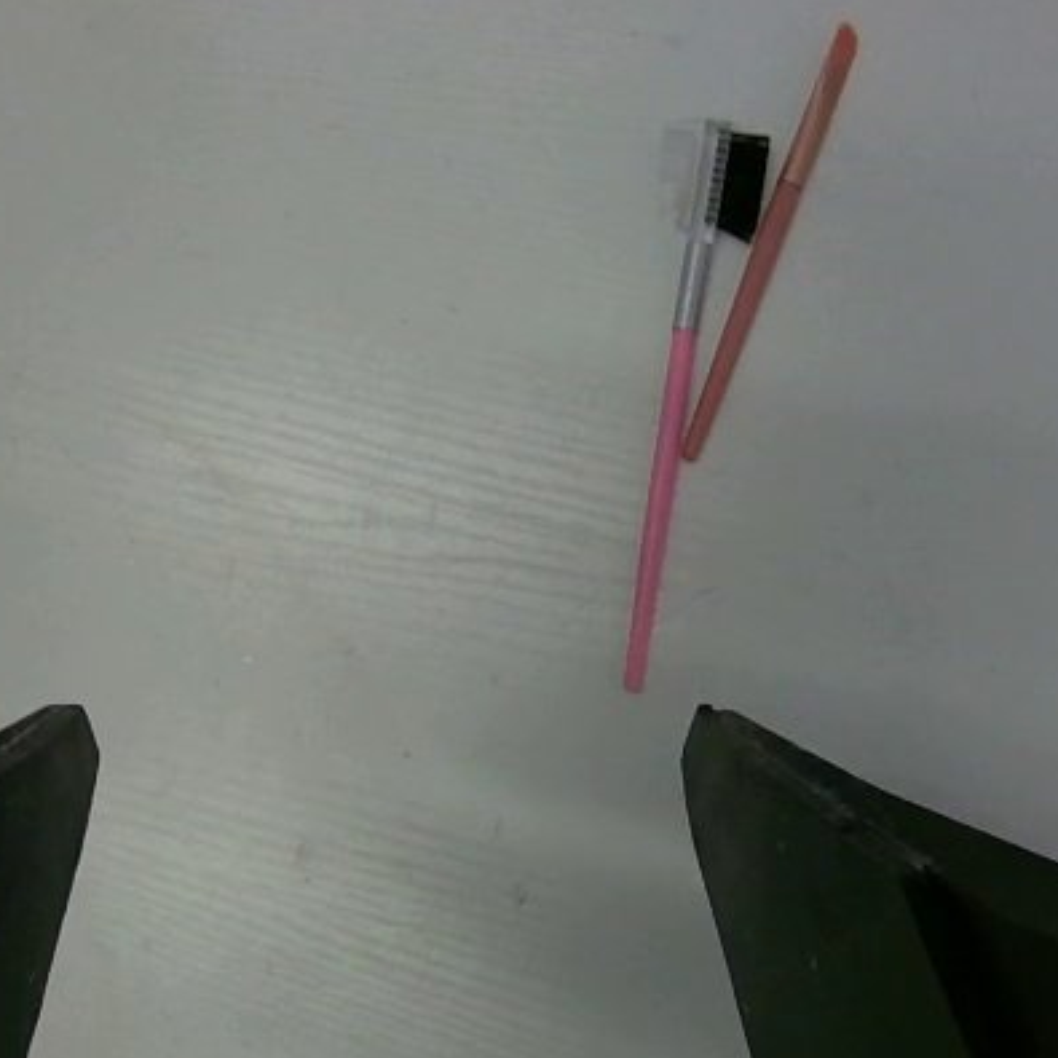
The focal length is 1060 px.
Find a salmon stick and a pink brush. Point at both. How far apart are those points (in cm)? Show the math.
Salmon stick: pixel (767, 242), depth ≈ 24.2 cm
Pink brush: pixel (665, 464), depth ≈ 24.4 cm
Difference in the image plane ≈ 5.6 cm
Depth difference = 24.4 - 24.2 = 0.2 cm
Total distance = sqrt(difference in the image plane^2 + depth difference^2) = sqrt(5.6^2 + 0.2^2) = 5.6 cm
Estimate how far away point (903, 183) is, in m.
0.24
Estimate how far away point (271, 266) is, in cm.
26.6
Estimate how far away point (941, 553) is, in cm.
23.4
